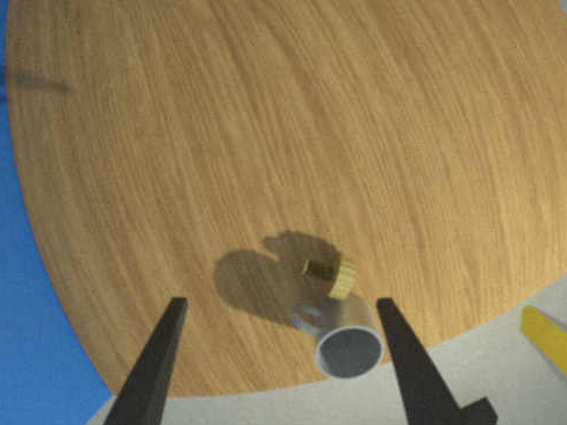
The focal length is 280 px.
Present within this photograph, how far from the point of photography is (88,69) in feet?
1.046

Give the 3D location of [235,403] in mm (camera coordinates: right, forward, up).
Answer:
(-258, 1363, -1128)

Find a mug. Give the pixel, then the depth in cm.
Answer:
(344, 345), 32.4 cm

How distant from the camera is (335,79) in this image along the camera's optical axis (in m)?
0.293

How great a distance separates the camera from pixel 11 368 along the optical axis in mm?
245

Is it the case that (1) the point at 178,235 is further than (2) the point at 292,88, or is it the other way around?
(1) the point at 178,235

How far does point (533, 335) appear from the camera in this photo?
98.3cm

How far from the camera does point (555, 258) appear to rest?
288 mm

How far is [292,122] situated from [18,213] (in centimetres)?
53.6

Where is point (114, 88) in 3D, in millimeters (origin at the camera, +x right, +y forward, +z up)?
(-237, 320, 179)

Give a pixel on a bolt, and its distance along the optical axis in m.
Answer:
(331, 275), 0.294 m

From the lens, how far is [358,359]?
28.7cm

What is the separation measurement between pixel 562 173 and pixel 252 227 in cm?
47.1

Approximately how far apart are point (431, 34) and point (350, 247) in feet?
0.955

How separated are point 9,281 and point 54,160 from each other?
23.7 centimetres

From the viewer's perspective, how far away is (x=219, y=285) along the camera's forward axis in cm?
34.4

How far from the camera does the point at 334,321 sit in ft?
0.887
